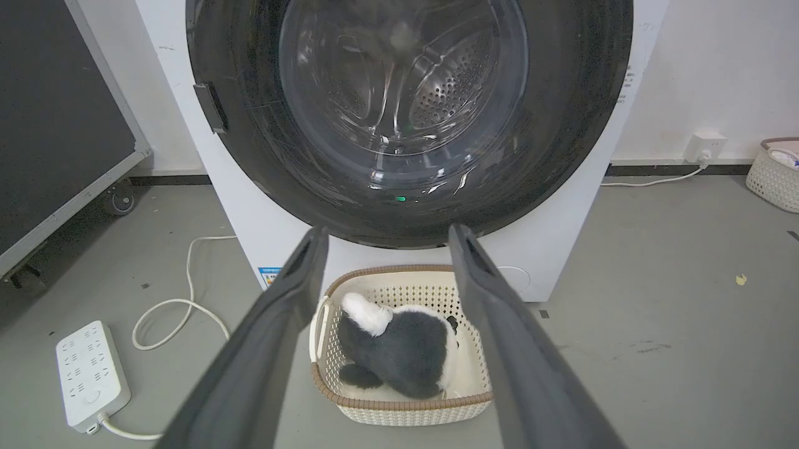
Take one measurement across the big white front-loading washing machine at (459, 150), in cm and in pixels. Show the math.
Physical span ~ 60.0 cm
Edge pixels: (198, 150), (613, 150)
Apparent span = 613 - 198 = 415 px
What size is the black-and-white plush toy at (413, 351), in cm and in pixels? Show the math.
Physical span ~ 20.8 cm
Edge pixels: (338, 337), (455, 359)
Apparent span = sqrt((455 - 338)**2 + (359 - 337)**2) = 119 px
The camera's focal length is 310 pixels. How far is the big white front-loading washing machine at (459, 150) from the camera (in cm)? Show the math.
Distance = focal length * physical span / apparent span = 310 * 60.0 / 415 = 44.8 cm
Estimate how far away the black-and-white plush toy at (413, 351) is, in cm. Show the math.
Distance = focal length * physical span / apparent span = 310 * 20.8 / 119 = 54.2 cm
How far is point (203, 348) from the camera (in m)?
0.629
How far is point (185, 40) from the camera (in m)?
0.356
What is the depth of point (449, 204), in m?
0.444
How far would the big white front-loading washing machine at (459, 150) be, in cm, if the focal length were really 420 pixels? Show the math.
Distance = focal length * physical span / apparent span = 420 * 60.0 / 415 = 60.7 cm
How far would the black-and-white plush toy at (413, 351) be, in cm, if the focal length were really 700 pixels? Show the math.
Distance = focal length * physical span / apparent span = 700 * 20.8 / 119 = 122.4 cm
